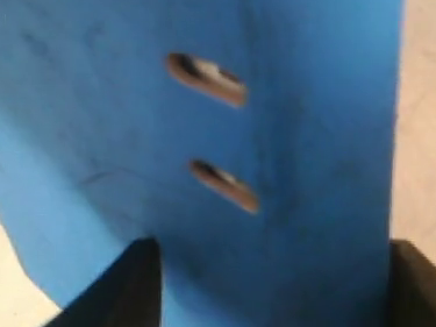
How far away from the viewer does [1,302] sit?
1.098 ft

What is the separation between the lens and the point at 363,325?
0.10 m

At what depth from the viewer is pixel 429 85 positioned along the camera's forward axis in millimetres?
145

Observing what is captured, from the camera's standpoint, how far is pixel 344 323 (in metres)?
0.10

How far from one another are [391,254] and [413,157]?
5.3cm

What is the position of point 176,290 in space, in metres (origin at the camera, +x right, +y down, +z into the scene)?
(-0.007, 0.022, 0.104)

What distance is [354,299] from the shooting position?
9.3 centimetres

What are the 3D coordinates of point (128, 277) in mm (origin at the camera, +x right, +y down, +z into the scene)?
(-15, 19, 100)

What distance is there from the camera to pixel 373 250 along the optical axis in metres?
0.09

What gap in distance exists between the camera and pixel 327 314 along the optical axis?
92mm

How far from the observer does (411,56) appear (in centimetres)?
14.9
